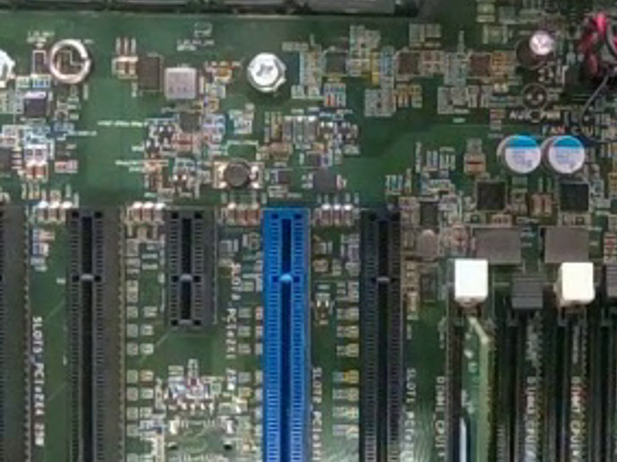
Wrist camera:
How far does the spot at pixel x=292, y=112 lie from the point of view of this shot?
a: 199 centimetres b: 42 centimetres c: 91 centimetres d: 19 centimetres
d
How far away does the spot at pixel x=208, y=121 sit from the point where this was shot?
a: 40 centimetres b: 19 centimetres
b
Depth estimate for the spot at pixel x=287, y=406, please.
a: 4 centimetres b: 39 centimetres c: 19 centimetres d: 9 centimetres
c
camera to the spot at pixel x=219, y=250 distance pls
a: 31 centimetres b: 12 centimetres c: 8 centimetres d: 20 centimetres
d
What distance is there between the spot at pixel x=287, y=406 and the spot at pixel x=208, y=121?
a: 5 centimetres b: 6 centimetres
b
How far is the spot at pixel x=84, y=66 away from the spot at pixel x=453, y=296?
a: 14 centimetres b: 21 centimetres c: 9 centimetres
c
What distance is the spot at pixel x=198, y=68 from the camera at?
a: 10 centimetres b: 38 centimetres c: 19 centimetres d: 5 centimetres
c
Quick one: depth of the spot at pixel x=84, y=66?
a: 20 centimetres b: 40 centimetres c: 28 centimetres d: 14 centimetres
a
